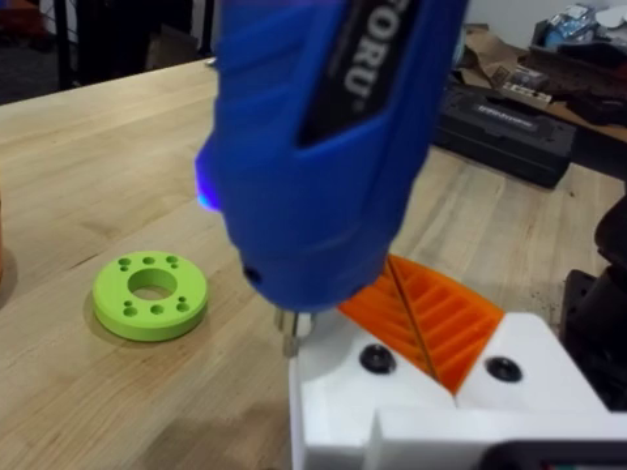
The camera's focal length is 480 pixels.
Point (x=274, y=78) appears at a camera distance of 7.2 cm.
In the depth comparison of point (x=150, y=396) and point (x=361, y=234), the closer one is point (x=361, y=234).
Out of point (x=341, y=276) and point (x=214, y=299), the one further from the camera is point (x=214, y=299).
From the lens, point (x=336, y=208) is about 8.0 cm away.
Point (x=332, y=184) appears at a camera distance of 7.7 cm.
